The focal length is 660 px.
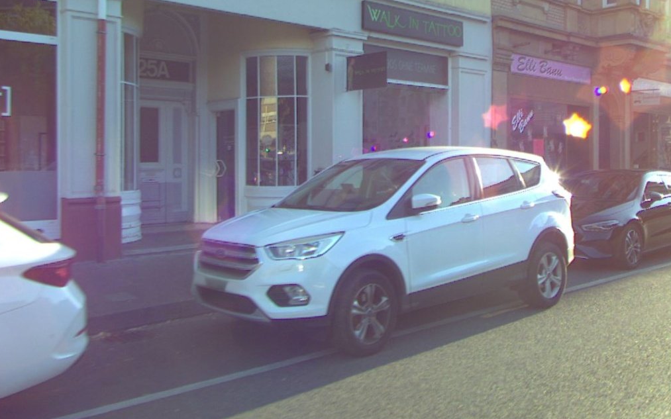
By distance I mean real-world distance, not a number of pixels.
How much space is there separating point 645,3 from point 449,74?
22.9ft

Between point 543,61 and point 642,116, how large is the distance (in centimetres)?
940

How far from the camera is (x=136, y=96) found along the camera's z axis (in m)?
10.6

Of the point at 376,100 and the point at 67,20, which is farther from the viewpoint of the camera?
the point at 376,100

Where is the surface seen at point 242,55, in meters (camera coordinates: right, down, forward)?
(-1.75, -2.77, 12.07)

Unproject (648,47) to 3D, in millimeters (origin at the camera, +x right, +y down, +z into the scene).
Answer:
(8740, -4386, 18584)

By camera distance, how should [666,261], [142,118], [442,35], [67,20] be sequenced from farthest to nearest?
[442,35]
[142,118]
[666,261]
[67,20]

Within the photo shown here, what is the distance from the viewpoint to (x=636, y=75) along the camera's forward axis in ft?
63.4

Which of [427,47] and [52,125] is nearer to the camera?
[52,125]

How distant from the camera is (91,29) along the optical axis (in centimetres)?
862

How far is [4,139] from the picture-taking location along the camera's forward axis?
12.6 metres

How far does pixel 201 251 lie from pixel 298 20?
20.5ft

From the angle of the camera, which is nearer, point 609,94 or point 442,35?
point 442,35

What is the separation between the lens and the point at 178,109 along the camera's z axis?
42.7 feet

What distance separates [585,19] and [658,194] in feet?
29.2

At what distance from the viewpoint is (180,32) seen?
1255 cm

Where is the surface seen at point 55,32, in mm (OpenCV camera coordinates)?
(-3735, -2266, 8461)

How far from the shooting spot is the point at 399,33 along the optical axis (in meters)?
12.7

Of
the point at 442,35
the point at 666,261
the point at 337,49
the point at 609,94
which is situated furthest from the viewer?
the point at 609,94

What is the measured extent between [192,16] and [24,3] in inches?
144

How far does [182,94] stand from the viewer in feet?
42.4

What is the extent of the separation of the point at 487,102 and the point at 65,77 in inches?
371

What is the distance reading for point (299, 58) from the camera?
13370mm
